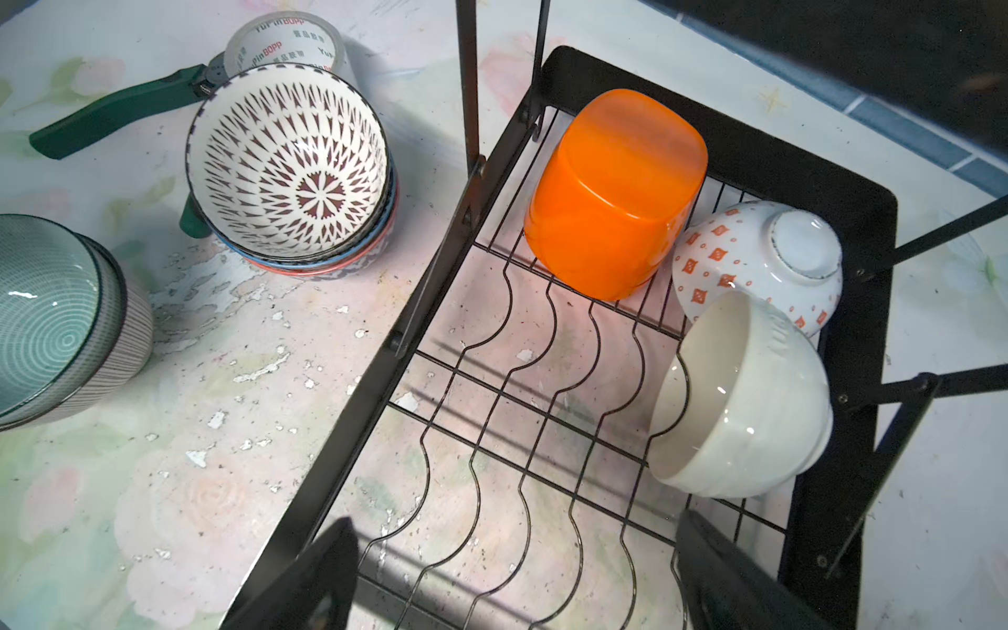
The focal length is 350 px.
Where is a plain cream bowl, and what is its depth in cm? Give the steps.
Location: (747, 436)
Edges: (706, 496), (787, 319)
Size in the image = √((787 - 706)² + (496 - 319)²) = 195 px
Real size ≈ 9.1 cm
Depth = focal length × real size / size in the image = 350 × 9.1 / 195 = 16.3 cm
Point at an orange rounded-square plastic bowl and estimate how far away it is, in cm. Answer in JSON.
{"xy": [625, 174], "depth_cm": 20.7}
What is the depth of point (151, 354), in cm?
25.9
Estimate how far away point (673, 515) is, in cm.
25.2
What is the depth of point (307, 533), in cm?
20.2
